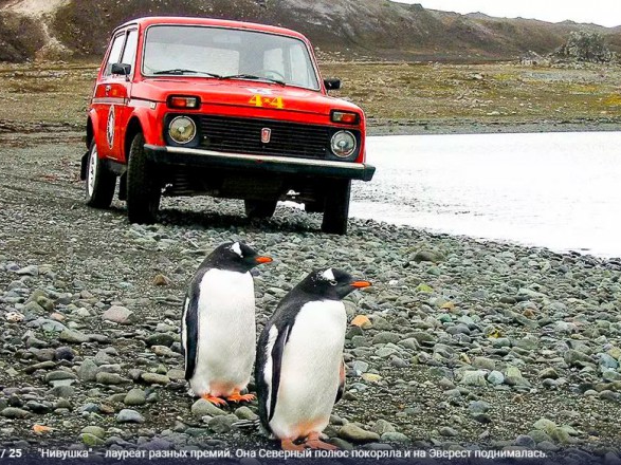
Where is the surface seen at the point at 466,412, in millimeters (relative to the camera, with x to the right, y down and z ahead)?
(709, 822, 4826)

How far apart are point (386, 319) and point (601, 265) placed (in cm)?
481

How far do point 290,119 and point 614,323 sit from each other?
3.64 m

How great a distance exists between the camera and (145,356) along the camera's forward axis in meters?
5.38

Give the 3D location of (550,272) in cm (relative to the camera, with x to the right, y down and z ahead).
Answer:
(220, 36, 970)

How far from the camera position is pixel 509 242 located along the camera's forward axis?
12.5m

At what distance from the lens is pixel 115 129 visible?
1069 centimetres

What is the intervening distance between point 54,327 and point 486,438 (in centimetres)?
250

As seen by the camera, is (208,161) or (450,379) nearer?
(450,379)

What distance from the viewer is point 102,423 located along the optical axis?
4261 millimetres

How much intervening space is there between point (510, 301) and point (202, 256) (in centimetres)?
252

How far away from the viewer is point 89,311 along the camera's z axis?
20.5ft

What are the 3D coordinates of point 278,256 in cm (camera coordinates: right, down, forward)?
(-27, 20, 891)

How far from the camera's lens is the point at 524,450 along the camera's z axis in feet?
13.9

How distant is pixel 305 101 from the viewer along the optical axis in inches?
378

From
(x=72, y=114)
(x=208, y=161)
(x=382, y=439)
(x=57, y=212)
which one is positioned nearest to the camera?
(x=382, y=439)

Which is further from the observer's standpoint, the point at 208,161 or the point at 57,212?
the point at 57,212

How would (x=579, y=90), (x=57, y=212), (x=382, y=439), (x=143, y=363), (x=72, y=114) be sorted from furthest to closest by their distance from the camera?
(x=579, y=90), (x=72, y=114), (x=57, y=212), (x=143, y=363), (x=382, y=439)

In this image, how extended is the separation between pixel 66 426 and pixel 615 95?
214 ft

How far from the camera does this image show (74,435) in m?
4.06

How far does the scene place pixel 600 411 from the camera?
5015 millimetres

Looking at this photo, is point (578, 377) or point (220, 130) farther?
point (220, 130)

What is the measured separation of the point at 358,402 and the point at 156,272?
326 cm
